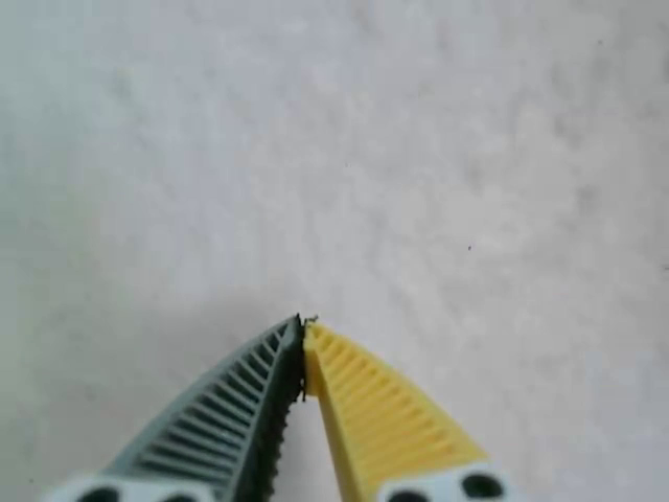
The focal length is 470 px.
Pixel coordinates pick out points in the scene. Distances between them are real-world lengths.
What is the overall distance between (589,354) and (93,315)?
0.15m

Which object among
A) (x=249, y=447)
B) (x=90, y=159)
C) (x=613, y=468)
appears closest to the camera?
(x=249, y=447)

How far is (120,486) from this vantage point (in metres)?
0.07

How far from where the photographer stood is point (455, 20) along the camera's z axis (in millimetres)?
155

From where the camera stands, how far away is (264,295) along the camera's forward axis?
144 millimetres

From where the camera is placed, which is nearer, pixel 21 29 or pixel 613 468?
pixel 613 468

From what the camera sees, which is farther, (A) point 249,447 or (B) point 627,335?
(B) point 627,335

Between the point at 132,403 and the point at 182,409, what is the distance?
0.197 ft

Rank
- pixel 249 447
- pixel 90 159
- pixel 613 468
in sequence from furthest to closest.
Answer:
pixel 90 159 → pixel 613 468 → pixel 249 447

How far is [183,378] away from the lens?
14.1 cm

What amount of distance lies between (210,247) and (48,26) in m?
0.10

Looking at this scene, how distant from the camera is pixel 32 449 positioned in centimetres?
14.1

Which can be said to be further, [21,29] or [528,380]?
[21,29]

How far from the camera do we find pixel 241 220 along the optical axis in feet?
0.49

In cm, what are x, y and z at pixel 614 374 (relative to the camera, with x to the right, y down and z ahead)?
(7.8, 3.4, 13.3)

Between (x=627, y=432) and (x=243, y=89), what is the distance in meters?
0.15

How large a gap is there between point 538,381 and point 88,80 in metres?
0.17

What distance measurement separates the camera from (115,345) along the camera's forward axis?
0.14 meters

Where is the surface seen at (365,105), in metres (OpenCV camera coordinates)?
(0.010, -0.048, 0.152)

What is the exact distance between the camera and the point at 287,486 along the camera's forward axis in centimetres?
13.4

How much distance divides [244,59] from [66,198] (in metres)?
0.07

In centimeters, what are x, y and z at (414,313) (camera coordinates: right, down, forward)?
(2.3, 1.8, 14.0)

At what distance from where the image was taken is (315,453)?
13.5cm
